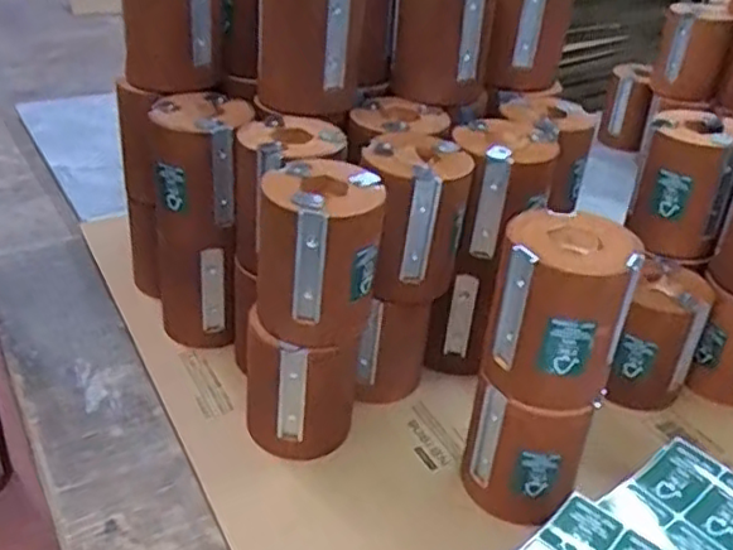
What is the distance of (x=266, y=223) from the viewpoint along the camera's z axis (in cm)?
51.4

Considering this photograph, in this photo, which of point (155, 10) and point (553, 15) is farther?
point (553, 15)

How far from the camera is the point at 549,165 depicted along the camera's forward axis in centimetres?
57.0

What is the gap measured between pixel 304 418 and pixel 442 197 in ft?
0.603

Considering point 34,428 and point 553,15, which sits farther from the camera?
point 553,15

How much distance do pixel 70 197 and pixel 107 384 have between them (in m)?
0.340

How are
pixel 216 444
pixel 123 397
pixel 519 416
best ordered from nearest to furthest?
pixel 519 416, pixel 216 444, pixel 123 397

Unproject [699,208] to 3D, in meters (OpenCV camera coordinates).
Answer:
(0.272, -0.054, 0.633)

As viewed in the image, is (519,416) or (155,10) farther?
(155,10)

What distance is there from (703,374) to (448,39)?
34.7 centimetres

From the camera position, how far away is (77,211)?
2.917 feet

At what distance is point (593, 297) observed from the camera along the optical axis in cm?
43.6

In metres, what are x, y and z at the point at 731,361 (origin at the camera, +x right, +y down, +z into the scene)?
(0.296, 0.070, 0.629)

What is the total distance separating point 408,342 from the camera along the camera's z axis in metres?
0.589

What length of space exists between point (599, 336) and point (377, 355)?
188 millimetres

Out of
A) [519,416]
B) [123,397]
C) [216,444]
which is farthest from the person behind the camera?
[123,397]

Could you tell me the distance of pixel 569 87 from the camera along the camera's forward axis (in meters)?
1.180

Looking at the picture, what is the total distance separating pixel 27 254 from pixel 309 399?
424 millimetres

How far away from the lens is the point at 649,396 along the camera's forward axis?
0.624 m

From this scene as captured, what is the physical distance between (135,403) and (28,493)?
0.959ft

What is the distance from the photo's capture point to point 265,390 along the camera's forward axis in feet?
1.739

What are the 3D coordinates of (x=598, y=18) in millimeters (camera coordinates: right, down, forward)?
(354, -393, 1175)

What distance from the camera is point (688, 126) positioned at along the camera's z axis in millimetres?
640
